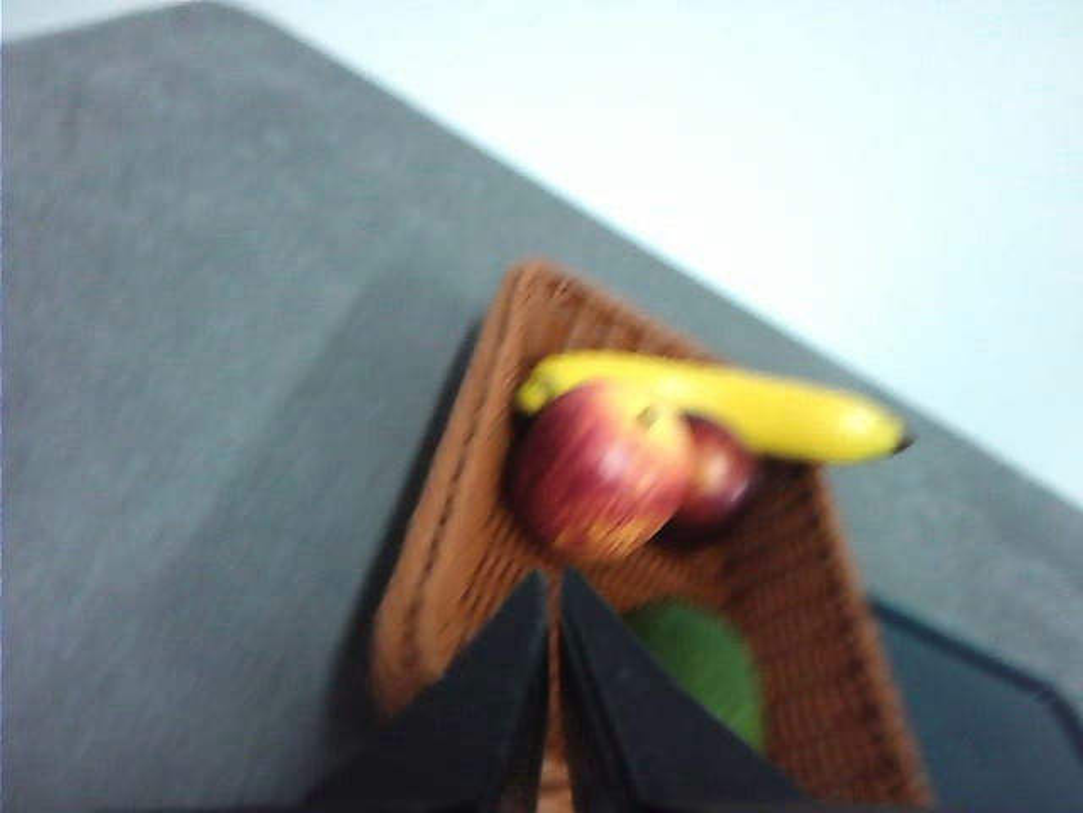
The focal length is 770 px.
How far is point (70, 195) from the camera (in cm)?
34.2
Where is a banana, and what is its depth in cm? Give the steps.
Position in the image: (728, 407)
Opposite edges: (530, 373), (910, 439)
Size in the image = √((910 − 530)² + (439 − 373)²) = 386 px
Real size ≈ 19.2 cm
Depth = focal length × real size / size in the image = 770 × 19.2 / 386 = 38.3 cm
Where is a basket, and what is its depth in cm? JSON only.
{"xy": [440, 559], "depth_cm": 21.5}
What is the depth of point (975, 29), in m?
0.587
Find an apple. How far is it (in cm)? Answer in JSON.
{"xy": [596, 471], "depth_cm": 29.1}
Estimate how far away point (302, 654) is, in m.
0.240
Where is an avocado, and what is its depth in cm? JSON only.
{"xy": [703, 664], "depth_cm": 24.5}
